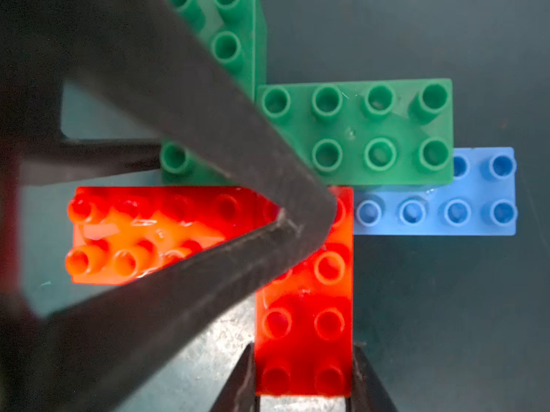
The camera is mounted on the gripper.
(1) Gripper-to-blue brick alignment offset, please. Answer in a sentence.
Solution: 71 mm to the right and 48 mm up should do it.
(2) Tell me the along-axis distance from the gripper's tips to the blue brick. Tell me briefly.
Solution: Close to 29 mm.
